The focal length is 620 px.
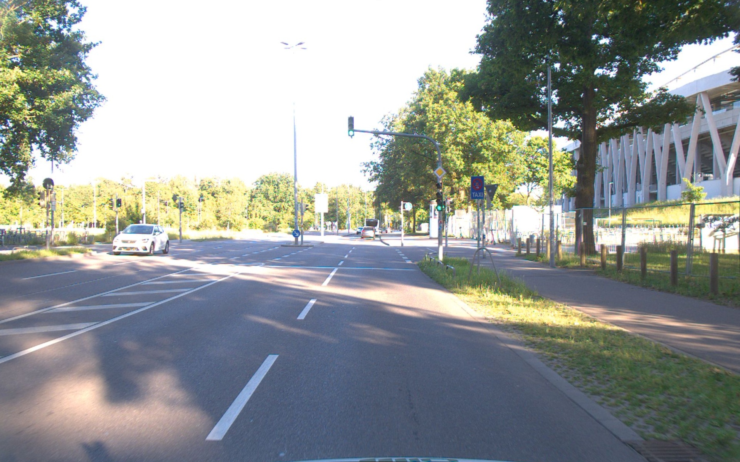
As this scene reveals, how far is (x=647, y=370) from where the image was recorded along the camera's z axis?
261 inches

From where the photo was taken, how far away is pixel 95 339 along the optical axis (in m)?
8.33

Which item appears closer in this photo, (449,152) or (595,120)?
(595,120)

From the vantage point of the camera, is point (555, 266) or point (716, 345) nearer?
point (716, 345)

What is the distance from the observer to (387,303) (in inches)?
500

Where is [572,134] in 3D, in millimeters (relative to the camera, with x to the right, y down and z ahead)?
(8435, -3786, 26772)

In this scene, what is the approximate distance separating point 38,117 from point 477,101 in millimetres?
19079

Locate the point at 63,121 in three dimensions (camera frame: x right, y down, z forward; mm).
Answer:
(-12782, -4128, 25486)

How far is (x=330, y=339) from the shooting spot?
8.53 metres

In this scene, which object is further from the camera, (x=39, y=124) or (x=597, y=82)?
(x=39, y=124)

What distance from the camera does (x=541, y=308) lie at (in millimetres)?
11683

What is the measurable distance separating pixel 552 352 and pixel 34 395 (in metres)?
5.75

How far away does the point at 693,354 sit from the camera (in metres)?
7.40

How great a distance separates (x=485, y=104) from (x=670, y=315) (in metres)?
22.3

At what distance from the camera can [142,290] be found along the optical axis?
553 inches

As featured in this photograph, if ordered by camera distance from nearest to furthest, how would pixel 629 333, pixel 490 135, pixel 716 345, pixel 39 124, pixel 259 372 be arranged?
pixel 259 372 < pixel 716 345 < pixel 629 333 < pixel 39 124 < pixel 490 135

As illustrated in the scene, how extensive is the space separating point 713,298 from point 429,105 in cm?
6369

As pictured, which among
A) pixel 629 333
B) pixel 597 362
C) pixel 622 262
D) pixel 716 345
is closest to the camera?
pixel 597 362

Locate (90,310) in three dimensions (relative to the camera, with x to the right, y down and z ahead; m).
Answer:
(-5.02, 1.40, 10.93)

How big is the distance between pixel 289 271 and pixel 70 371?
578 inches

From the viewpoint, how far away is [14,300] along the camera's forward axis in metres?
12.0

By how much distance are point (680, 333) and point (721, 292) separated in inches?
204

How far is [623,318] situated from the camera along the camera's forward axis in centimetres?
1033
